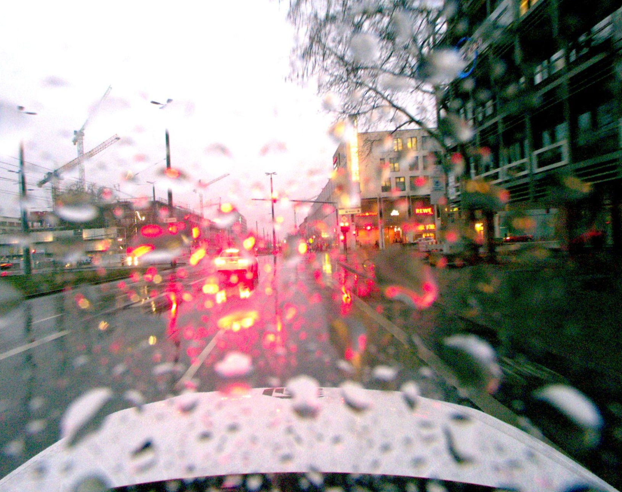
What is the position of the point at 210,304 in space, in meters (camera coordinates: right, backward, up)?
(-5.01, -17.82, -2.80)

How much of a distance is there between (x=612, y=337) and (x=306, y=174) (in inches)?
1132

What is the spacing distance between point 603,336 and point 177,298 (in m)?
31.5

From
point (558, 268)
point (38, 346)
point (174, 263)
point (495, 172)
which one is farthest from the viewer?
point (174, 263)

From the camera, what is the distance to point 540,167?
1938 cm

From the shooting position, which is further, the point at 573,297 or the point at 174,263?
the point at 174,263

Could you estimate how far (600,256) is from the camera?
680 inches

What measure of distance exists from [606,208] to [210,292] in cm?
2424

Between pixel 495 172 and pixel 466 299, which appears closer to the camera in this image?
pixel 466 299

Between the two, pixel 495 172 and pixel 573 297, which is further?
pixel 495 172

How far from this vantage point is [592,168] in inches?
644

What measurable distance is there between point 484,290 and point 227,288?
11.7 metres

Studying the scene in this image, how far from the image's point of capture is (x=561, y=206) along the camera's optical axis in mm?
20165

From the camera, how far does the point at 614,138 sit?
16524 mm

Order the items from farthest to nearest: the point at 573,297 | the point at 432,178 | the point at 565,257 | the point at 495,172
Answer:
the point at 432,178, the point at 495,172, the point at 565,257, the point at 573,297

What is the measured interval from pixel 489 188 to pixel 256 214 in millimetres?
42964

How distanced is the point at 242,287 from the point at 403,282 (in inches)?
319

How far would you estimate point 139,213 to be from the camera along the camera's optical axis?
1224 inches

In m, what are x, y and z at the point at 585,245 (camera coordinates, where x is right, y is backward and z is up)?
(15.82, -22.72, 0.02)

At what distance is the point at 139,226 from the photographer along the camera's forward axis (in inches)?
1227

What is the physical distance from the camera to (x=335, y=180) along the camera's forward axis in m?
33.1

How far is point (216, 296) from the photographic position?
1809 cm

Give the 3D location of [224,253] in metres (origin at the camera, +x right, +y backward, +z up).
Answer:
(-4.41, -18.17, -0.35)
